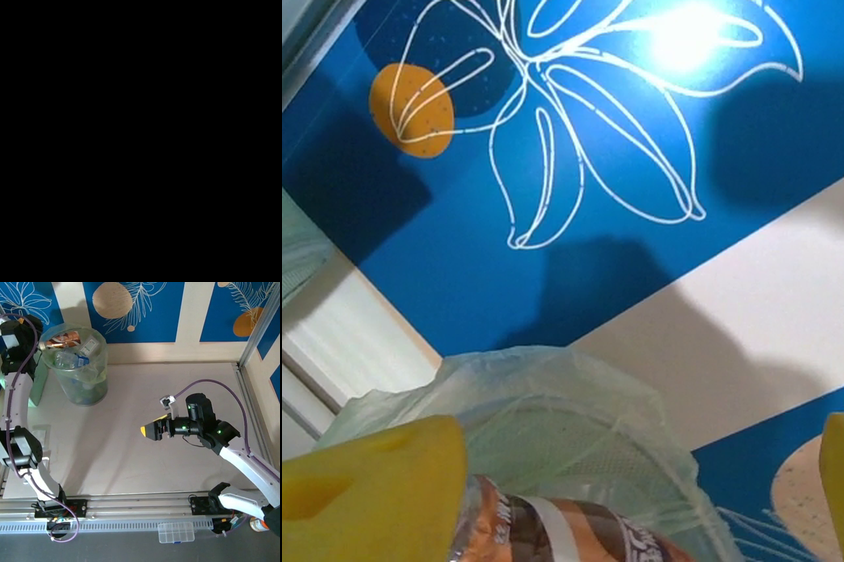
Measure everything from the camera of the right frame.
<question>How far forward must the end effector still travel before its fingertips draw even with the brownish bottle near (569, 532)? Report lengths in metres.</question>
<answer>I'd say 0.045 metres.</answer>
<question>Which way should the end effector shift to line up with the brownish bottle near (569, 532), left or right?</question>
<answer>Going by the photo, left.</answer>
